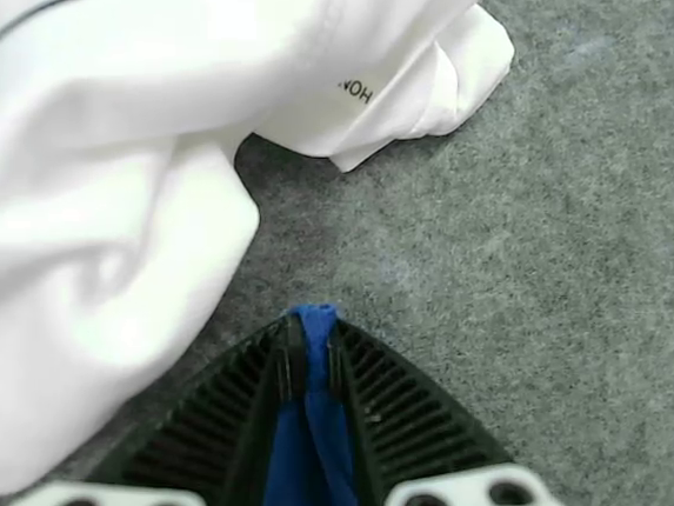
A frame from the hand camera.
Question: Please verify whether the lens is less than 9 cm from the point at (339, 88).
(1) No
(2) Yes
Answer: (1)

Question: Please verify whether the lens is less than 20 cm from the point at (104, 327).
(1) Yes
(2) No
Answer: (1)

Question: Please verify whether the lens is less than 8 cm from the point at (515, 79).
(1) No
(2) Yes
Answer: (1)

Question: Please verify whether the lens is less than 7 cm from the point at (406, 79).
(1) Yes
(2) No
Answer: (2)

